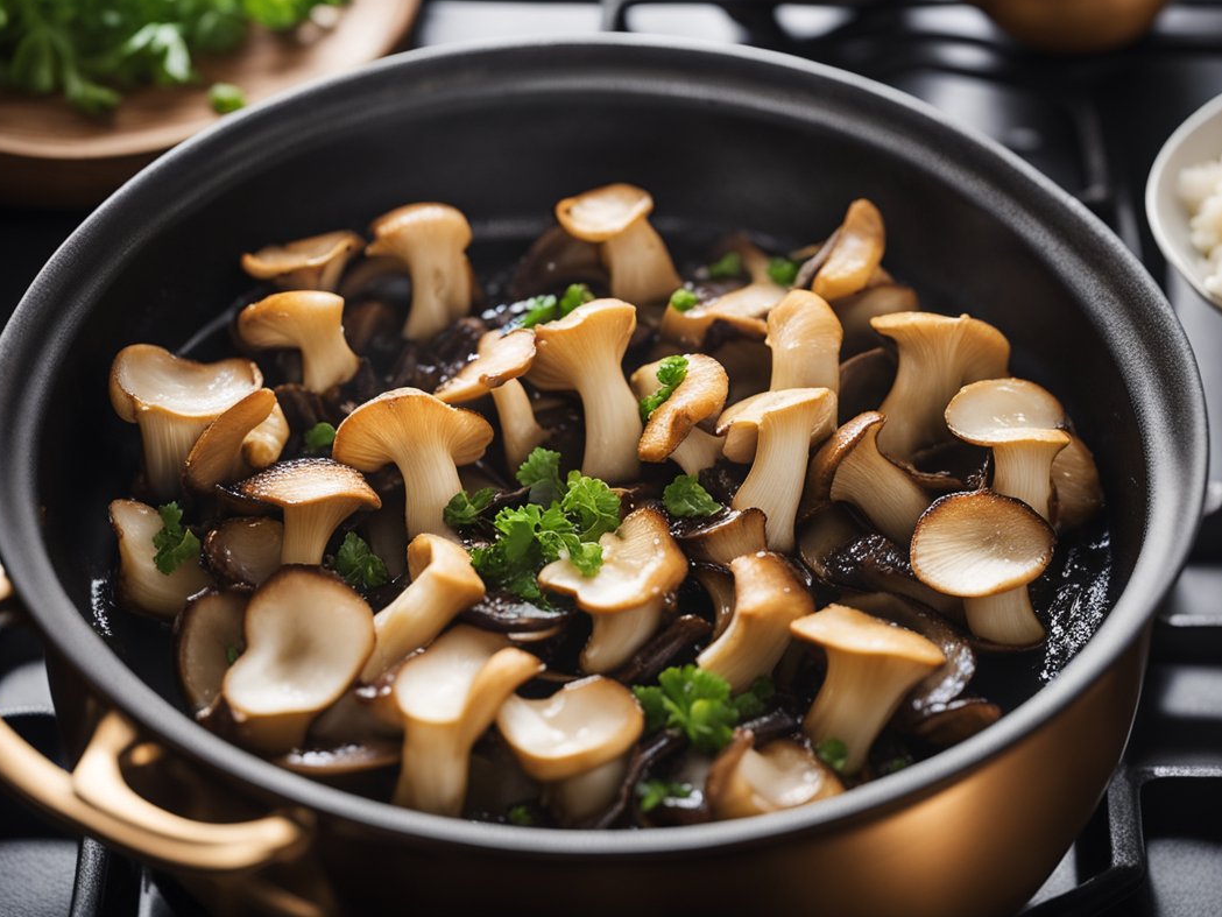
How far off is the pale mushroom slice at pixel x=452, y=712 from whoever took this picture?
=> The pale mushroom slice at pixel x=452, y=712 sits about 0.445 metres away.
